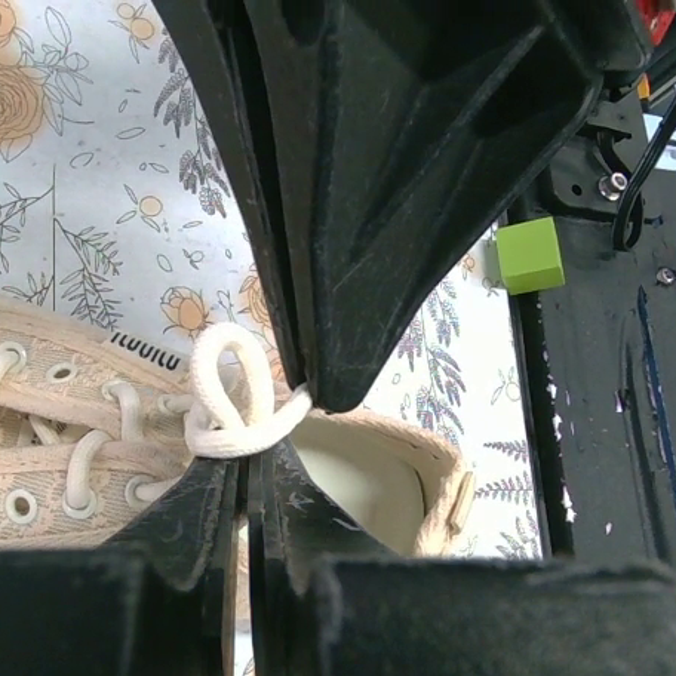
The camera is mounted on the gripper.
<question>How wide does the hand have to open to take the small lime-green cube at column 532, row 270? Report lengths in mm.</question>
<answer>26mm.</answer>
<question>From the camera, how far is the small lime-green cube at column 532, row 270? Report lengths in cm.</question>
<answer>28.8cm.</answer>
